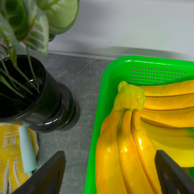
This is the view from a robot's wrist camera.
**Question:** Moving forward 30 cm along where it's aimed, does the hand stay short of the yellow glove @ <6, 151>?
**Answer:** No.

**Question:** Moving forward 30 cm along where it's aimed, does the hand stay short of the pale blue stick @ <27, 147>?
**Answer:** No.

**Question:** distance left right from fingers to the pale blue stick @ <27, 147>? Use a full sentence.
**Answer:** Lining my fingers up with the pale blue stick @ <27, 147> takes a sideways move of 19.3 cm to the left.

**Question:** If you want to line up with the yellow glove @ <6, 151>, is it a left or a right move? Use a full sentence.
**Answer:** Relative to the gripper, the yellow glove @ <6, 151> is on the left.

